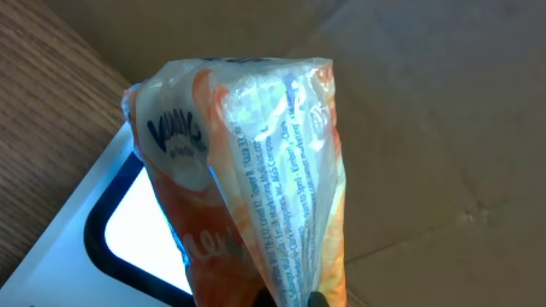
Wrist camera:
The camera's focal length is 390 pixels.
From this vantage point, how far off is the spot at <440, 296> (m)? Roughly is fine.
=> Approximately 0.27m.
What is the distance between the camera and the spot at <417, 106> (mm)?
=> It's 197mm away.
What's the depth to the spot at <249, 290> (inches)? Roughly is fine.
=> I'd say 4in.
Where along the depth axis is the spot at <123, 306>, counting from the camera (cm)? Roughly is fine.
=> About 13cm from the camera.
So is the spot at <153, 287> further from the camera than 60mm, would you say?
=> Yep
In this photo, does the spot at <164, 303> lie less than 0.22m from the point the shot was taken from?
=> Yep
